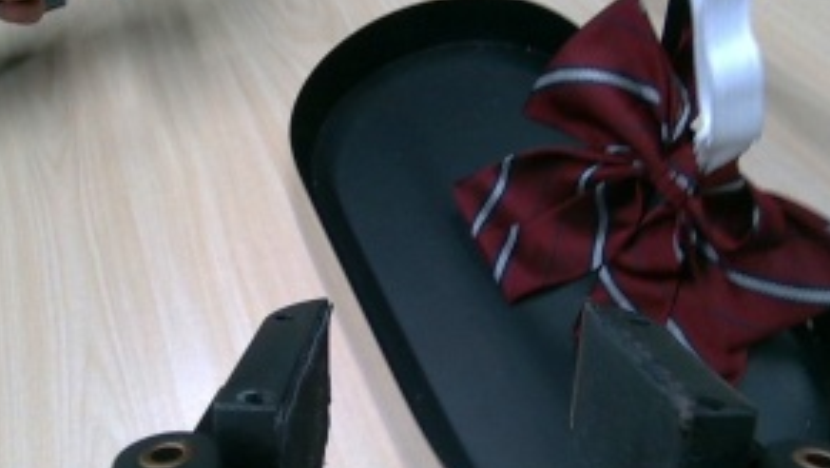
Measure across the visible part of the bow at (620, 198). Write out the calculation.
Actual size: about 12.2 cm
Edges: (529, 100), (753, 340)
Apparent size = sqrt((753 - 529)^2 + (340 - 100)^2) = 328 px
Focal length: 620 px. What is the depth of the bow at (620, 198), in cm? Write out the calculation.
Depth = focal length * actual size / apparent size = 620 * 12.2 / 328 = 23.1 cm
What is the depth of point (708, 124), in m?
0.138
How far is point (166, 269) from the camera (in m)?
0.316
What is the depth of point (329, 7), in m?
0.402
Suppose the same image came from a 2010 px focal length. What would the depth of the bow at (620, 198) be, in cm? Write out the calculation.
Depth = focal length * actual size / apparent size = 2010 * 12.2 / 328 = 74.8 cm
